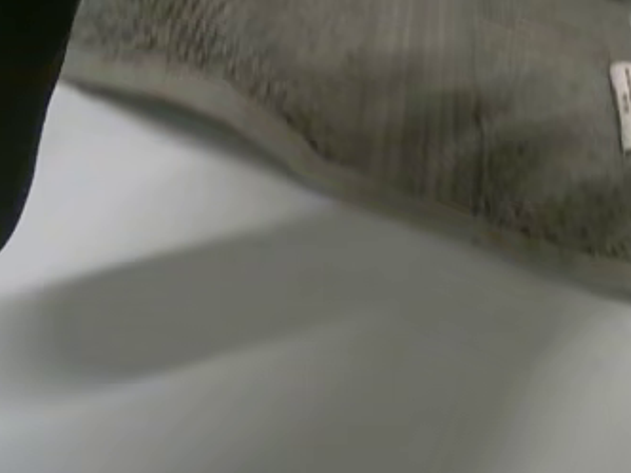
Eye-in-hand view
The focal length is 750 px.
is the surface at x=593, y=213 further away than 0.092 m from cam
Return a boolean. true
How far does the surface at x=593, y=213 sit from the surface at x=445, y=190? 0.043 m
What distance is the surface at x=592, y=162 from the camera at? 0.208 m
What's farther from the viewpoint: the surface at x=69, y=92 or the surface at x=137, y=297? the surface at x=69, y=92
